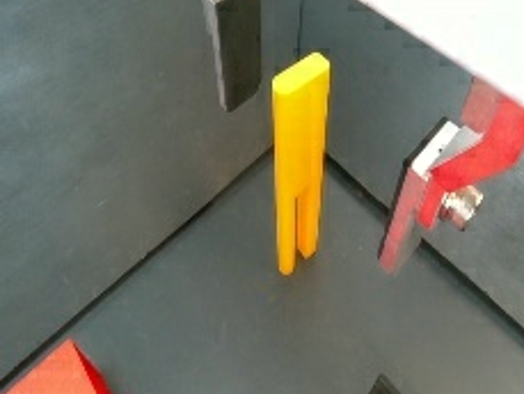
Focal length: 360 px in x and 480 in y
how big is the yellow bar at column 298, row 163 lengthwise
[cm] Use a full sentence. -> At full length, the yellow bar at column 298, row 163 measures close to 15.1 centimetres.
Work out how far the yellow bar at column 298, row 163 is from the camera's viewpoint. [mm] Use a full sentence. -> Measured from the camera, the yellow bar at column 298, row 163 is 249 millimetres away.
